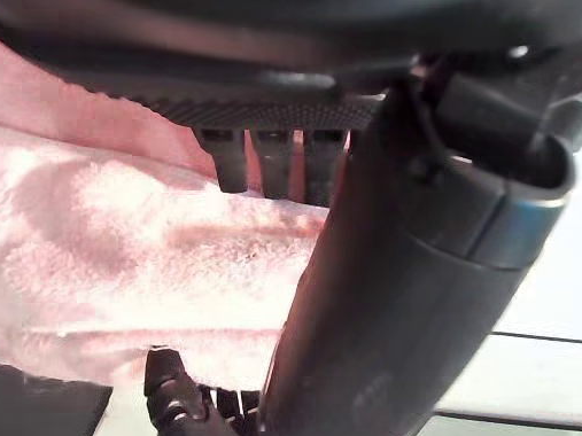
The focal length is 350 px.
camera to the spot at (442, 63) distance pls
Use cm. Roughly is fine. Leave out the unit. 5
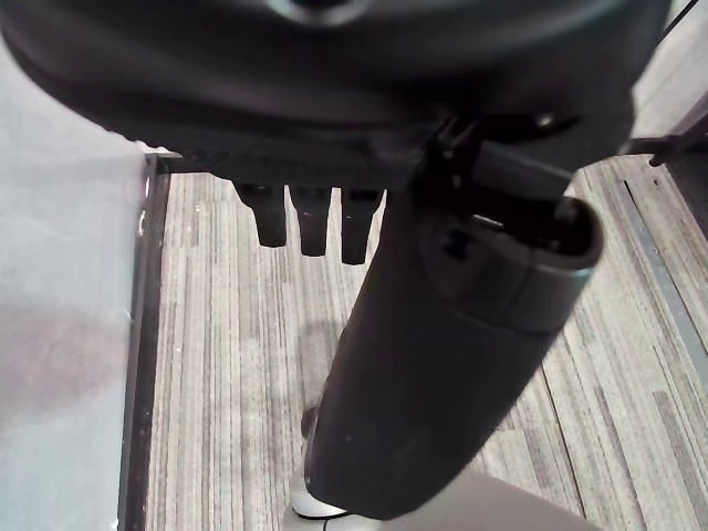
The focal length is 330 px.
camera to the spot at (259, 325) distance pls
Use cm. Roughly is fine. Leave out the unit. 64
